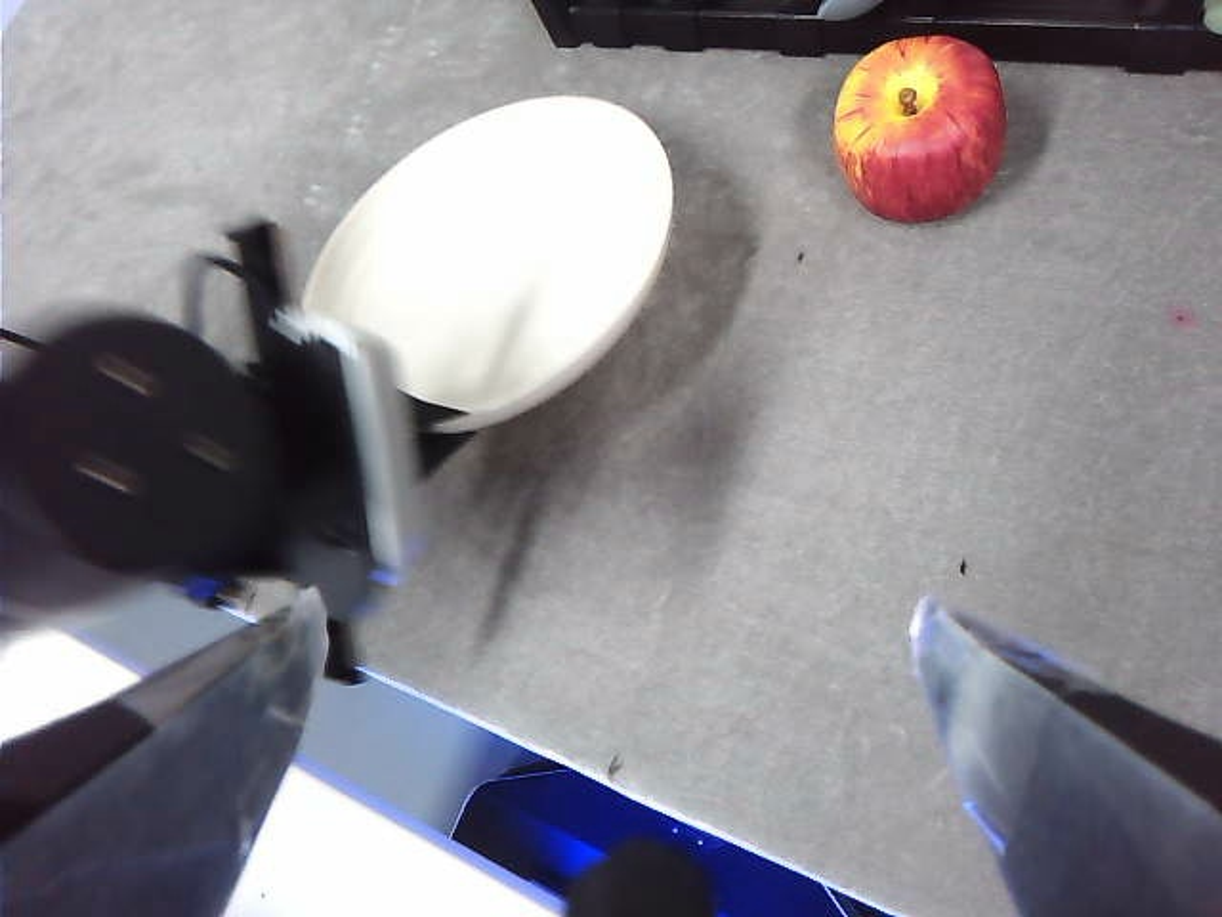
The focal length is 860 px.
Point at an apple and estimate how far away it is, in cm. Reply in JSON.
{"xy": [917, 128], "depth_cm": 34.5}
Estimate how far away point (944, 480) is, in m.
0.352
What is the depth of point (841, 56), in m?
0.447
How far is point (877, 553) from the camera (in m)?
0.352
